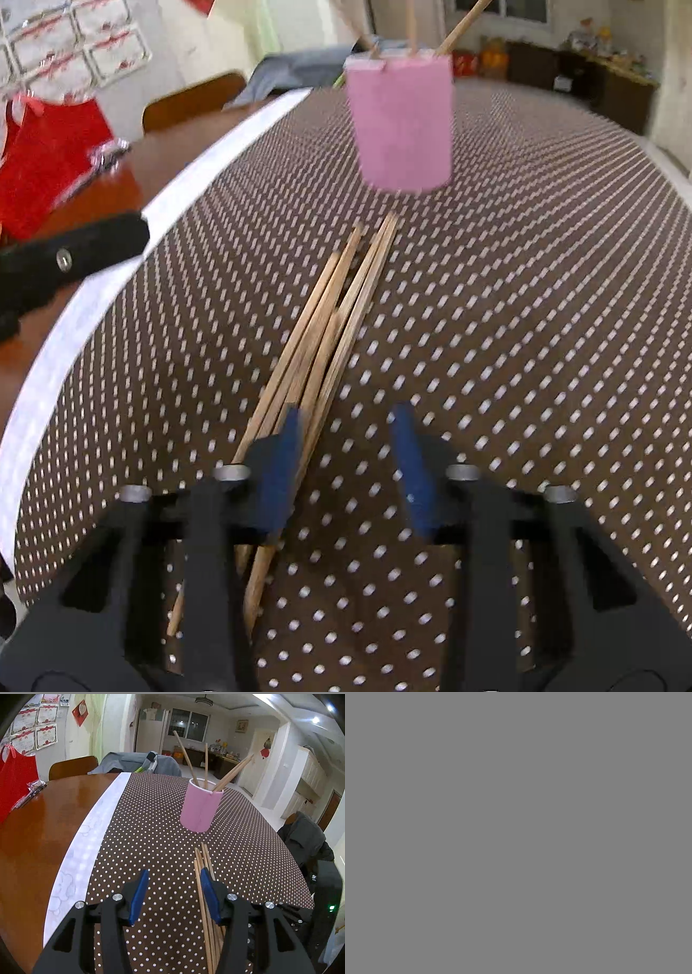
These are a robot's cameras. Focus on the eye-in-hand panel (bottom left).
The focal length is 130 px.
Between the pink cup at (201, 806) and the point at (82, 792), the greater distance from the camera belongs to the point at (82, 792).
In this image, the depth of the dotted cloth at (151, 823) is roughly 30.2 cm.
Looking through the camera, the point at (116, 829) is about 27.0 cm away.
